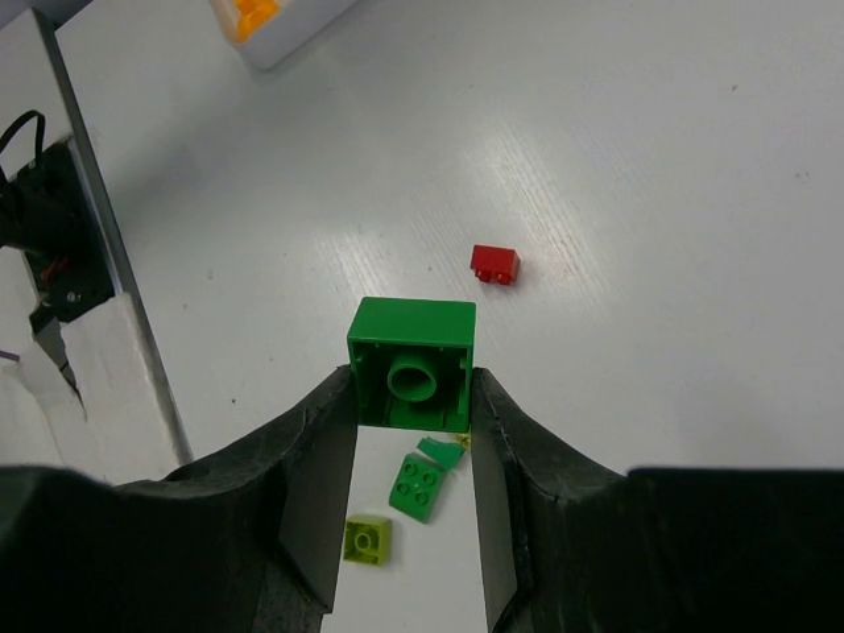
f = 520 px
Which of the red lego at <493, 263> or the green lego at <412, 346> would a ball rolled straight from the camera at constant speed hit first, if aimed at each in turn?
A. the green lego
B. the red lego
A. the green lego

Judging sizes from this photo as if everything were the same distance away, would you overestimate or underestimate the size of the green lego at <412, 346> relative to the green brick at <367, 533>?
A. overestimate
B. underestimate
A. overestimate

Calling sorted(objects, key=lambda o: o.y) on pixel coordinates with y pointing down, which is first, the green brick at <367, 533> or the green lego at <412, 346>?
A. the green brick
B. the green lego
B. the green lego

